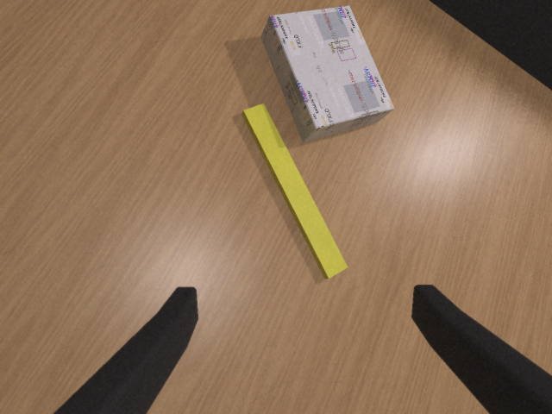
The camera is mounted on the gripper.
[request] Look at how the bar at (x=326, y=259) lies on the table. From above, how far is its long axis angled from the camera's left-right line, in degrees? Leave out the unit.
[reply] 62
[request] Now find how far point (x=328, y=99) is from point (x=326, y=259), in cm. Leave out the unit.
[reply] 11.8
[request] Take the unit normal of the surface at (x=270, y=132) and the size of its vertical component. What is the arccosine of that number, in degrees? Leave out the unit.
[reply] 0
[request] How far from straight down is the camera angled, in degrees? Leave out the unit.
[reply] 23
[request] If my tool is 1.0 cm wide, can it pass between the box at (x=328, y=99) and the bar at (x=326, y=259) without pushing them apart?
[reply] Yes
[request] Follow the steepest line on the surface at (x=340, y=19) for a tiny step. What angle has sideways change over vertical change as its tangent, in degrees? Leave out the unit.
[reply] 90
